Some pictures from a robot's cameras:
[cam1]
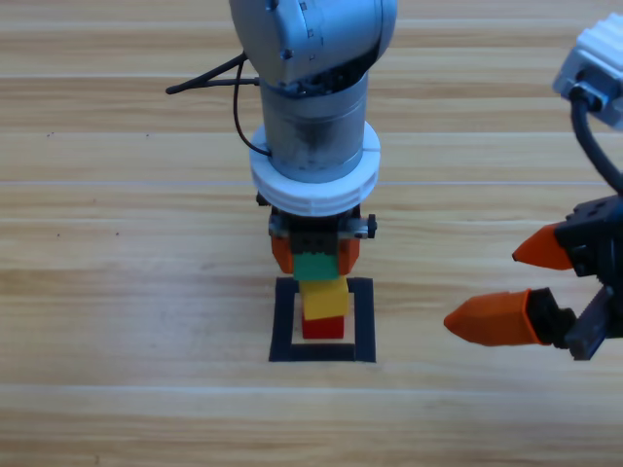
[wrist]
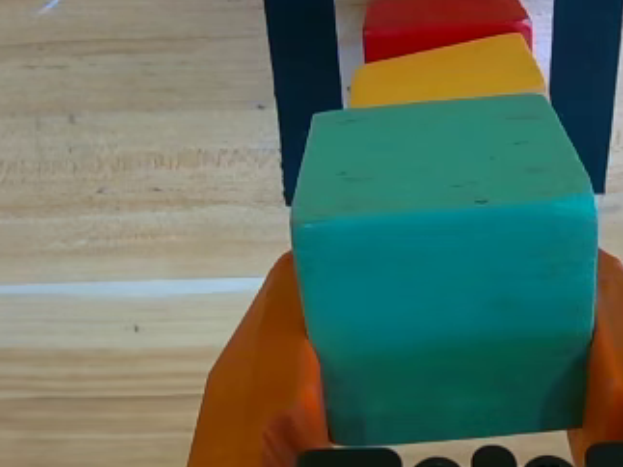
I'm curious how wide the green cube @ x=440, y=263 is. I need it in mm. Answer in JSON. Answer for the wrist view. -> {"estimate_mm": 43}
